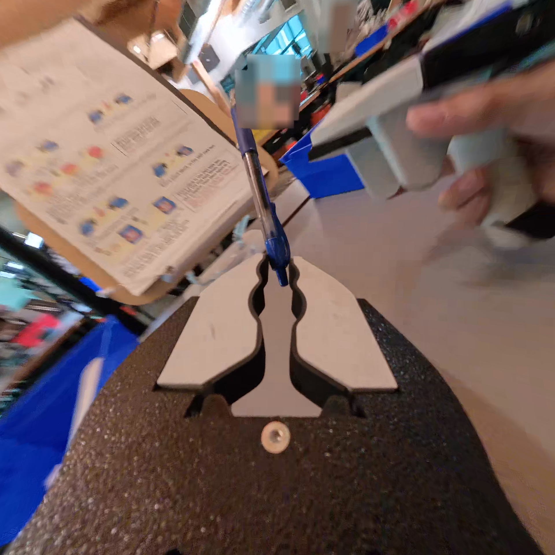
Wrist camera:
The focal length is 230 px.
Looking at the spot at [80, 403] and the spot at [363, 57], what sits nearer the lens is the spot at [80, 403].
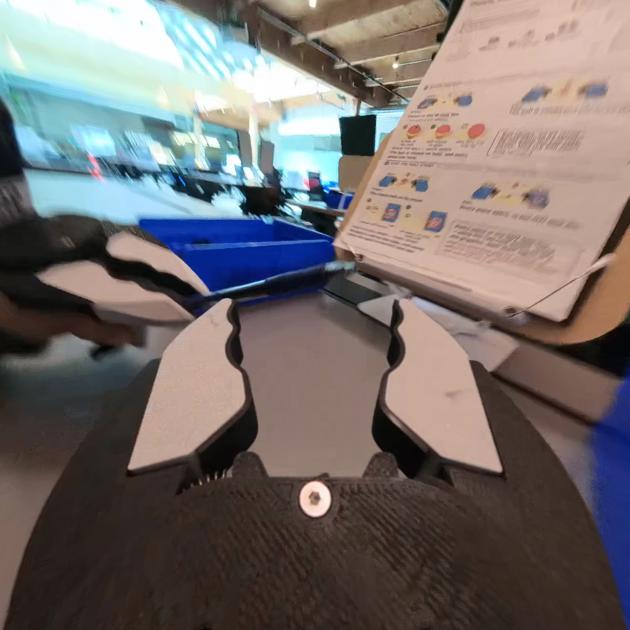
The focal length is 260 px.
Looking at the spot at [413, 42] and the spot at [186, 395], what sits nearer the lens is the spot at [186, 395].
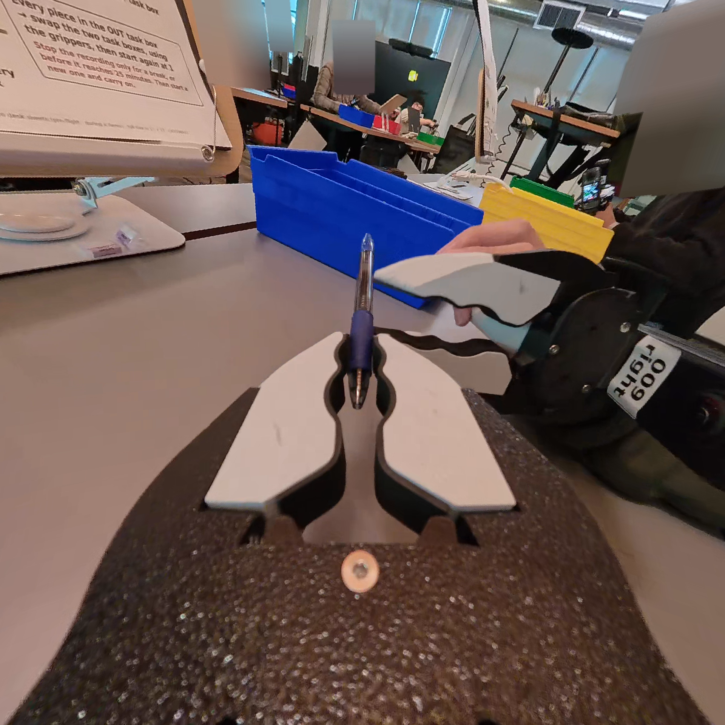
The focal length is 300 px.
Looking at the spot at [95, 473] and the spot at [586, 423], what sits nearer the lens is the spot at [95, 473].
